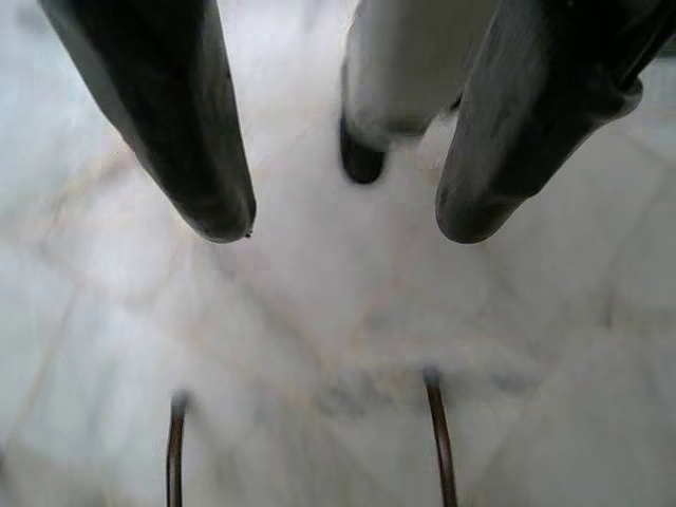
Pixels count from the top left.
1. For the log: distance between the point at (406, 322) and the point at (375, 295) (cm)? Roughly is fine. Leave out the unit.
7
2. Measure the straight-line distance from the point at (269, 345) to the point at (189, 307). Measure in cm. Roughly is fine. Leave out the unit.
14
3. How far off is the point at (269, 345) from whoever took this picture (cm)? Roughly is fine. Leave out the unit.
66
4. Roughly how far is the point at (108, 284) from the point at (443, 415) in the actual scene (cm)? Roughly is fine. Leave out the unit.
55
5. For this image, determine the depth of the point at (443, 415). Measure in cm. Roughly is fine. Leave out the unit.
64
